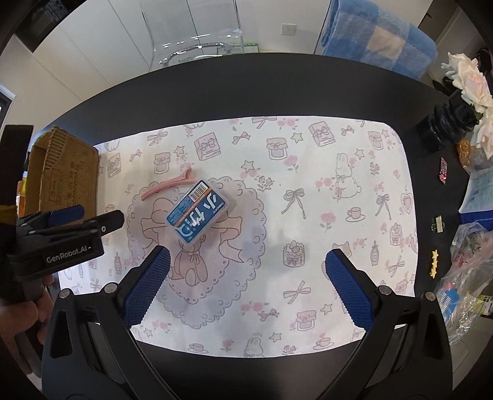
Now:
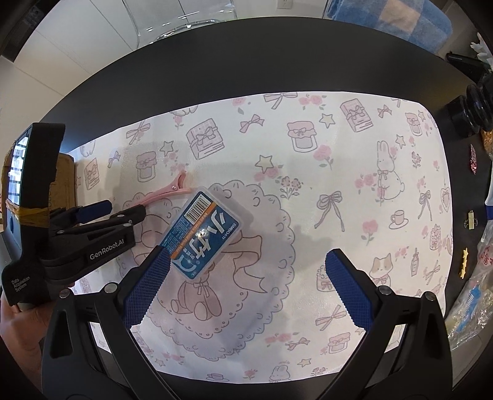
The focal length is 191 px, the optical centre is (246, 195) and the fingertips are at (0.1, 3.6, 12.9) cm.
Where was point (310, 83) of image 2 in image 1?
[288, 110]
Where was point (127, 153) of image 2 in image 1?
[147, 151]
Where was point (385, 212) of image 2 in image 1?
[342, 208]
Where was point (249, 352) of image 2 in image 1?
[227, 320]
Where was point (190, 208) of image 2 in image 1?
[193, 191]
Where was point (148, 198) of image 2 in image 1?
[162, 185]
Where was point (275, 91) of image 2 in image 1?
[260, 115]
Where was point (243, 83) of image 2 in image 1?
[238, 107]
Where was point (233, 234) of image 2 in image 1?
[221, 210]
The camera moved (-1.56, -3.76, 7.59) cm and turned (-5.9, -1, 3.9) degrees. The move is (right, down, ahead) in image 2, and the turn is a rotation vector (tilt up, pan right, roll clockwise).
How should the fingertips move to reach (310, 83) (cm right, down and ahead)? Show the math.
Match in image 1: (288, 110)
Lens distortion: too large to triangulate
Depth by eye ~ 19.5 cm
Right of the camera ~ 7.7 cm
Down from the camera ~ -13.7 cm
From the fingertips = (right, down, depth) - fingertips = (7.7, -13.7, 19.5) - (0.1, 3.6, 12.9) = (7.6, -17.3, 6.6) cm
Between the fingers? no
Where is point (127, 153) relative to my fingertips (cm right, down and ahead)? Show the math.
Match in image 1: (147, 151)
Lens distortion: too large to triangulate
Depth by eye ~ 20.8 cm
Right of the camera ~ -15.5 cm
Down from the camera ~ -5.5 cm
From the fingertips = (right, down, depth) - fingertips = (-15.5, -5.5, 20.8) - (0.1, 3.6, 12.9) = (-15.6, -9.1, 7.9) cm
Between the fingers? no
